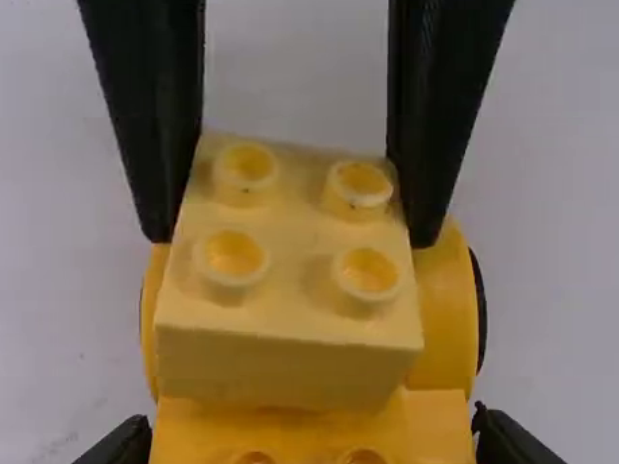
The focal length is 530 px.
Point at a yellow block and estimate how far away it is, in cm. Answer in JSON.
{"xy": [289, 304], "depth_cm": 6.9}
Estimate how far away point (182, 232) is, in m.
0.072
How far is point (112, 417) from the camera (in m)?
0.108
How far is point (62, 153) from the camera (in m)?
0.152
